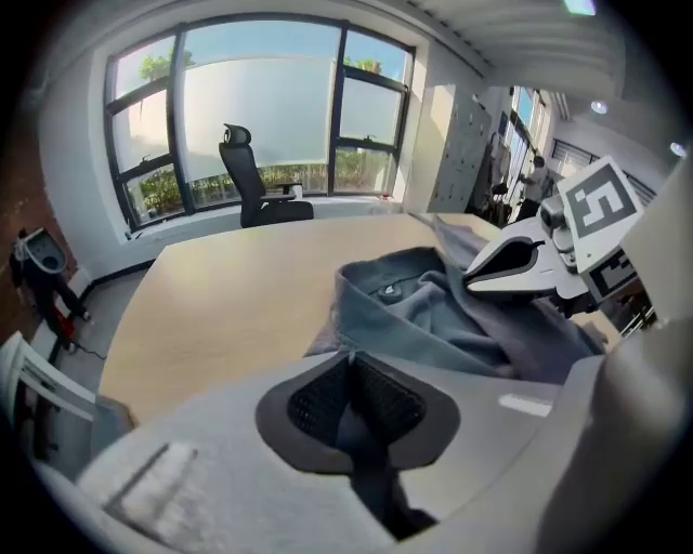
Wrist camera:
**Less than 0.2 m between the lens and the spot at (x=410, y=331)?
(A) No
(B) Yes**
(B)

**The spot at (x=269, y=206) or the spot at (x=225, y=214), which one's closer?
(A) the spot at (x=269, y=206)
(B) the spot at (x=225, y=214)**
(A)

**which is nearer, the office chair at (x=251, y=179) or the spot at (x=272, y=317)
(A) the spot at (x=272, y=317)
(B) the office chair at (x=251, y=179)**
(A)

**The spot at (x=337, y=144): less than 0.8 m from camera?
(A) Yes
(B) No**
(B)

